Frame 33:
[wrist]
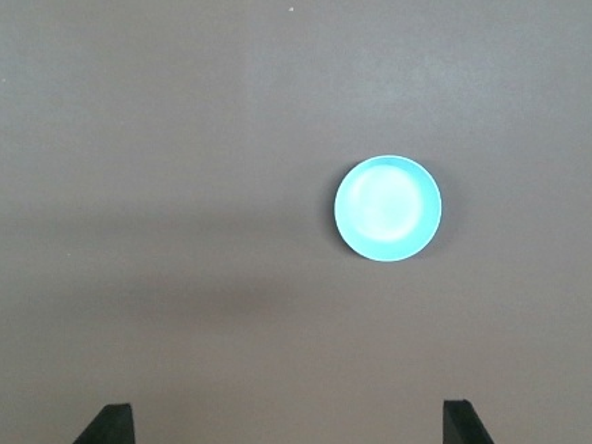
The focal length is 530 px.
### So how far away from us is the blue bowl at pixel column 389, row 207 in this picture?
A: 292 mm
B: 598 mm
B

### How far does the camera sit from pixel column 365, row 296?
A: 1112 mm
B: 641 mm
B

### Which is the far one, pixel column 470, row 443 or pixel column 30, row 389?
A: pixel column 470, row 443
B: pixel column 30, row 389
B

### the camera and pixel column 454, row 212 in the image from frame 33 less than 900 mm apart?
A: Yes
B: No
A

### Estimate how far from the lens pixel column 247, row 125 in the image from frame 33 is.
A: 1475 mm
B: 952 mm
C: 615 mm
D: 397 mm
C

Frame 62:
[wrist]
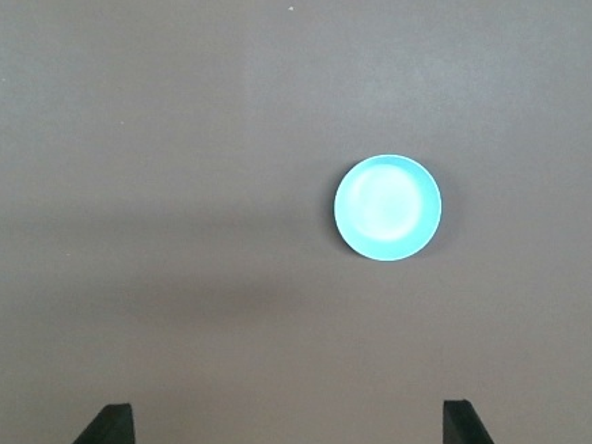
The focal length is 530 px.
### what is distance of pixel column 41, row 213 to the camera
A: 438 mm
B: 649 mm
B

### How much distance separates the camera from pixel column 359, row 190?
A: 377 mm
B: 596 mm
B

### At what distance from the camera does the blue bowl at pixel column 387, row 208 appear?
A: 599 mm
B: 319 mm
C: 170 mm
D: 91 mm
A

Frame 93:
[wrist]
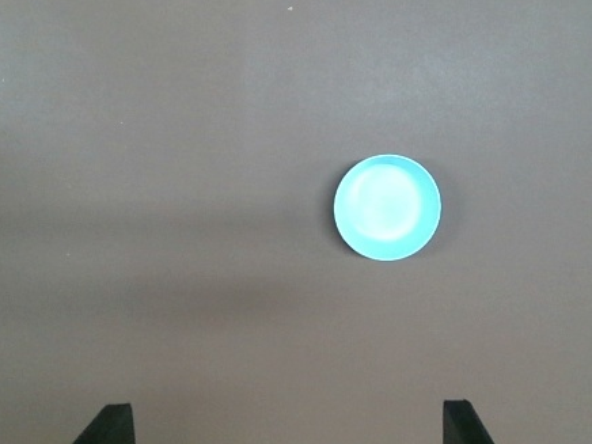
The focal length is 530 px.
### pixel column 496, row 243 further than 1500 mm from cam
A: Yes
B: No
B

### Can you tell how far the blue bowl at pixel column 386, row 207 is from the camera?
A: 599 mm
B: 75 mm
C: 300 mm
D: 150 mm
A

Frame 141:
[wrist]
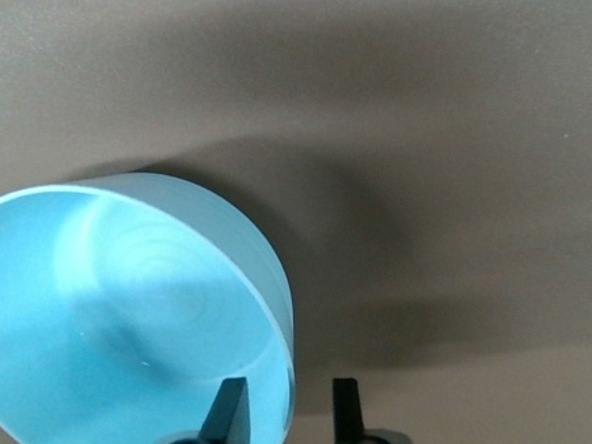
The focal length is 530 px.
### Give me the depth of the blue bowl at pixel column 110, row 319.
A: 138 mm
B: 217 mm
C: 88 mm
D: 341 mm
B

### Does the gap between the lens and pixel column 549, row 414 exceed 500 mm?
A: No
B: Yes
A

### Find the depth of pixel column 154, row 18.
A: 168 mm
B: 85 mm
A

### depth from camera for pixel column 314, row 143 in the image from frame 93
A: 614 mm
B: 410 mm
A

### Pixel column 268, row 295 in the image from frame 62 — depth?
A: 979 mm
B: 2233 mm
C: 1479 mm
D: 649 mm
D

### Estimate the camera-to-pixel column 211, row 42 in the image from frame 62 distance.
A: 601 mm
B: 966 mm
A

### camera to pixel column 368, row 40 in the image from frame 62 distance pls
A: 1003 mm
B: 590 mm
B

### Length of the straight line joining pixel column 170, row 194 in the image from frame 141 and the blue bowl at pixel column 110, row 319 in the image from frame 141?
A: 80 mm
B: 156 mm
A

